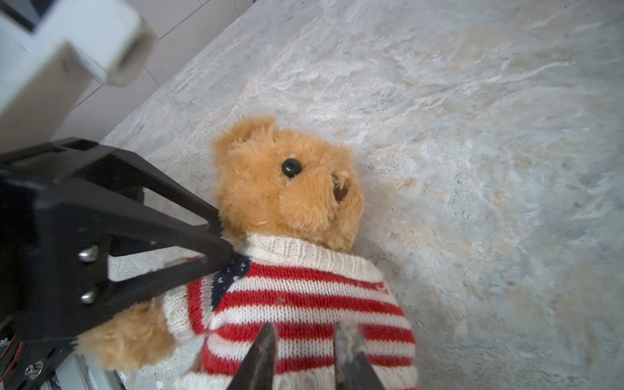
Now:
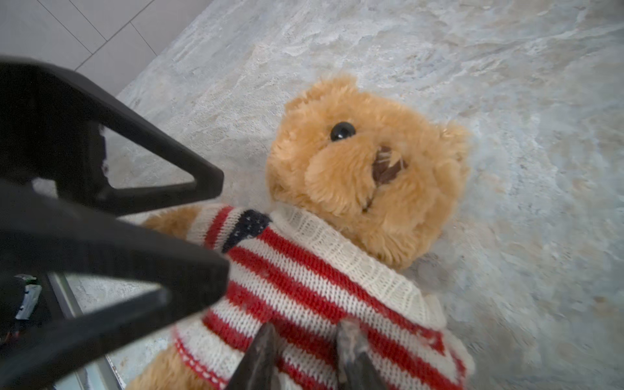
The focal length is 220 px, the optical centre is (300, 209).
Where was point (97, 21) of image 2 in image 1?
hidden
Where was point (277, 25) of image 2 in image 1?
[267, 63]
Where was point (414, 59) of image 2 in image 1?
[378, 95]
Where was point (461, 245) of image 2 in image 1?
[410, 245]
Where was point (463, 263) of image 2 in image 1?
[412, 259]
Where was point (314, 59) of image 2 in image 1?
[297, 93]
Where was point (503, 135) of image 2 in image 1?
[445, 157]
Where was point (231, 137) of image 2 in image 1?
hidden
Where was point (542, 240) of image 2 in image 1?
[471, 238]
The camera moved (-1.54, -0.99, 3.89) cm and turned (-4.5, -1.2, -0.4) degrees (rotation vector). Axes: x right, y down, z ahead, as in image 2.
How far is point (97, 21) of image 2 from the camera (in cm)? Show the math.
In image 1: hidden, so can't triangulate
Depth by eye: about 41.8 cm
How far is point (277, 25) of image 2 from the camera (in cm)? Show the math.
In image 1: (267, 63)
Lens distortion: small, but non-square pixels can throw off triangulation
Depth by eye: about 37.3 cm
